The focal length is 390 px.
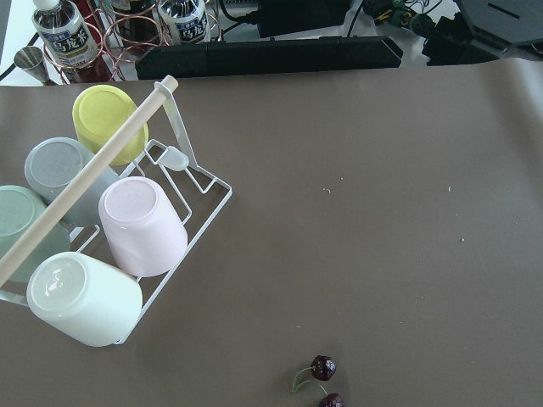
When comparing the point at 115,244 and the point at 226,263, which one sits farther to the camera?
the point at 226,263

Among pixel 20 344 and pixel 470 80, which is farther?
pixel 470 80

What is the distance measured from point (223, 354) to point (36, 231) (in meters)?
0.241

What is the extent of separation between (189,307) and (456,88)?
492 millimetres

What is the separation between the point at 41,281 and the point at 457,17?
2.262 ft

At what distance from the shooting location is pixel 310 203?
517mm

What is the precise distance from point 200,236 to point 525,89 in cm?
52.7

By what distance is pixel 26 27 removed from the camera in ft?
2.126

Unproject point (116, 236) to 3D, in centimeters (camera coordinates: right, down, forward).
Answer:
(-13.3, 2.6, 33.9)

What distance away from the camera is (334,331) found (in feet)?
1.520

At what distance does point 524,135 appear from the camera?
22.30 inches

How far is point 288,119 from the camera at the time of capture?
1.832ft

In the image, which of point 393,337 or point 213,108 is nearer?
point 393,337

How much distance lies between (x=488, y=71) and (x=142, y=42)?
546 millimetres

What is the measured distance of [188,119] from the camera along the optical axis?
55.1 centimetres

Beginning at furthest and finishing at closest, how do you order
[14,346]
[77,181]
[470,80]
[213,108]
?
[470,80] > [213,108] > [14,346] > [77,181]

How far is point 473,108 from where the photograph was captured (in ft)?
1.896

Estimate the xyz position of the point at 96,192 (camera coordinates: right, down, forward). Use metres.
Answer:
(-0.166, -0.012, 0.374)

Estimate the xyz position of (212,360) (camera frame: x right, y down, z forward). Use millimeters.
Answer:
(-67, 176, 446)

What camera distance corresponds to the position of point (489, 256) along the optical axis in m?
0.503

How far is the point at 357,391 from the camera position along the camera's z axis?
1.451ft

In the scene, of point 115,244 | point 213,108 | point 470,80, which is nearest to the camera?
point 115,244

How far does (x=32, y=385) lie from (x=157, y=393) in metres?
0.136
